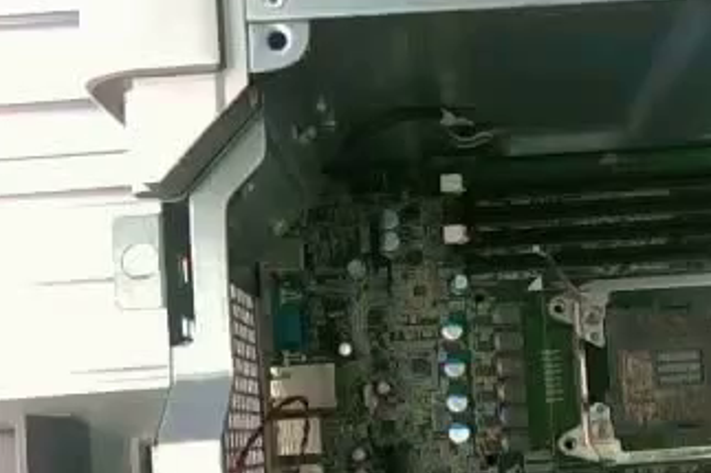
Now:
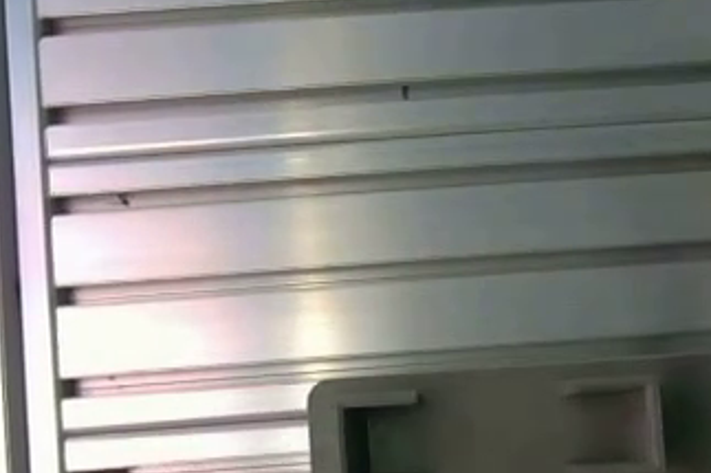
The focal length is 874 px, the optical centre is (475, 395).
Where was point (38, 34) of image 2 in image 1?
out of view
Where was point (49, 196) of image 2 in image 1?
out of view
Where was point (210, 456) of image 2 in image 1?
out of view
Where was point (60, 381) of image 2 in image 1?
out of view
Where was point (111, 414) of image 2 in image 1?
out of view
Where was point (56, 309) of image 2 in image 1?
out of view
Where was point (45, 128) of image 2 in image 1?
out of view
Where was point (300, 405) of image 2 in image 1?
out of view
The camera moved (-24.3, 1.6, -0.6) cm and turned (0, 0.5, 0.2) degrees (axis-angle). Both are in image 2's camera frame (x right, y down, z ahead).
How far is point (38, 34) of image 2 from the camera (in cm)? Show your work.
Same point in image 1: out of view, so can't triangulate
Estimated depth ≈ 37.8 cm
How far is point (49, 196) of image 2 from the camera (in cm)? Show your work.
Same point in image 1: out of view, so can't triangulate
Estimated depth ≈ 37.7 cm
